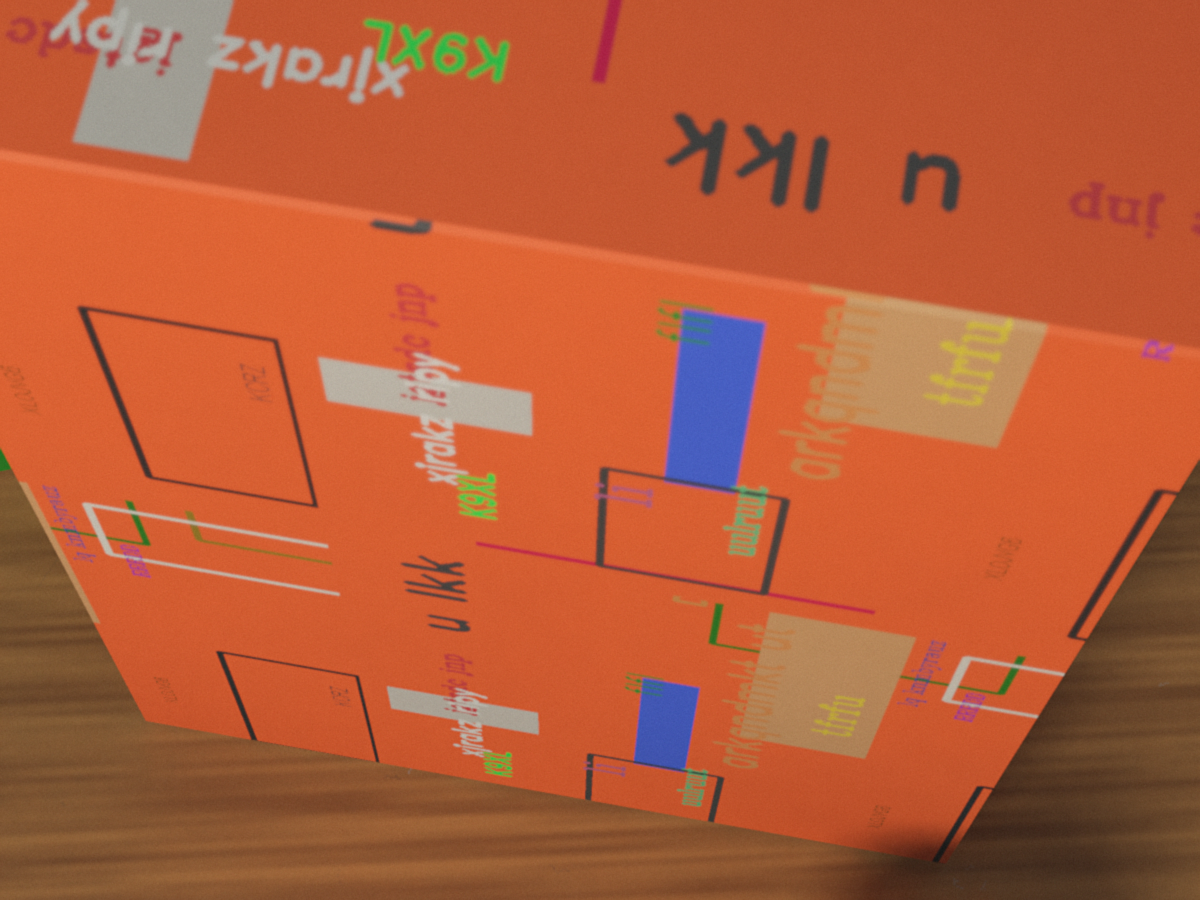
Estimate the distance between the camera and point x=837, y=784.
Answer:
424 mm.
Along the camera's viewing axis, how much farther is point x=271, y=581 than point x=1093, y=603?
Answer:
53 mm.
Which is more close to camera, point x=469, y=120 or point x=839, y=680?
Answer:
Point x=469, y=120.
